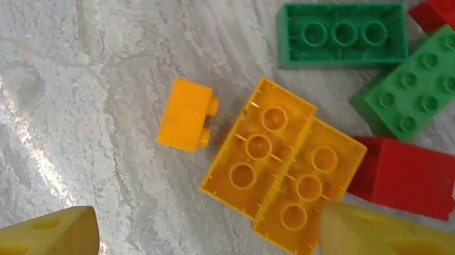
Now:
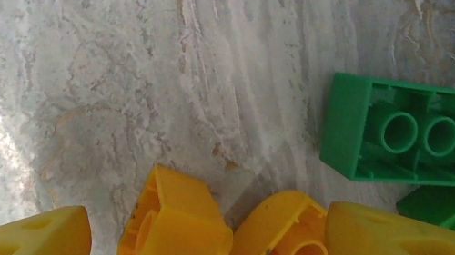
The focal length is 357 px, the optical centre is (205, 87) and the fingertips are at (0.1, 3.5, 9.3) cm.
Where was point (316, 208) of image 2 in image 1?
[269, 82]
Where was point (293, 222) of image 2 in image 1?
[256, 92]
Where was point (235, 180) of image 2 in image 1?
[228, 91]
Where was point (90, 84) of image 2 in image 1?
[135, 43]
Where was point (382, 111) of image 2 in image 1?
[300, 23]
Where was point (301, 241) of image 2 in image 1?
[266, 106]
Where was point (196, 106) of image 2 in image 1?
[196, 48]
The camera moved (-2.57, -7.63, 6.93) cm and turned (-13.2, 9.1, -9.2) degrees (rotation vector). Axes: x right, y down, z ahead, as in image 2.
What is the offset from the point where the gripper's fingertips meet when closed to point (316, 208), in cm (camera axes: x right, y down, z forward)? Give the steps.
In image 1: (269, 82)
Lens distortion: small
Corrected for the turn = (269, 82) rotated by (13.2, -9.1, 9.2) degrees = (219, 5)
Shift in y = 5 - 208 = -203 px
Pixels from centre = 5 - 87 = -82 px
Depth = (focal length · move down - pixels from centre · move ahead) / shift = (357 · (-7.63) - (-82) · 6.93) / (-203) = (-2723.91 - (-568.26)) / (-203) = -2155.65 / (-203) = 10.6 cm
Right of the camera = (x - centre x) · depth / focal length = (316 - 205) · 10.6 / 357 = 3.3 cm
Down from the camera = (y - centre y) · depth / focal length = (208 - 87) · 10.6 / 357 = 3.6 cm
From the fingertips = (right, down, depth) - fingertips = (3.3, 3.6, 10.6) - (0.1, 3.5, 9.3) = (3.2, 0.1, 1.3) cm
Between the fingers? maybe
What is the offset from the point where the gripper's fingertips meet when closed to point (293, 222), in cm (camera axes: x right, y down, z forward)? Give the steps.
In image 1: (256, 92)
Lens distortion: small
Corrected for the turn = (256, 92) rotated by (13.2, -9.1, 9.2) degrees = (205, 13)
Shift in y = 13 - 222 = -209 px
Pixels from centre = 13 - 87 = -74 px
Depth = (focal length · move down - pixels from centre · move ahead) / shift = (357 · (-7.63) - (-74) · 6.93) / (-209) = (-2723.91 - (-512.82)) / (-209) = -2211.09 / (-209) = 10.6 cm
Right of the camera = (x - centre x) · depth / focal length = (293 - 205) · 10.6 / 357 = 2.6 cm
Down from the camera = (y - centre y) · depth / focal length = (222 - 87) · 10.6 / 357 = 4.0 cm
From the fingertips = (right, down, depth) - fingertips = (2.6, 4.0, 10.6) - (0.1, 3.5, 9.3) = (2.5, 0.5, 1.3) cm
Between the fingers? maybe
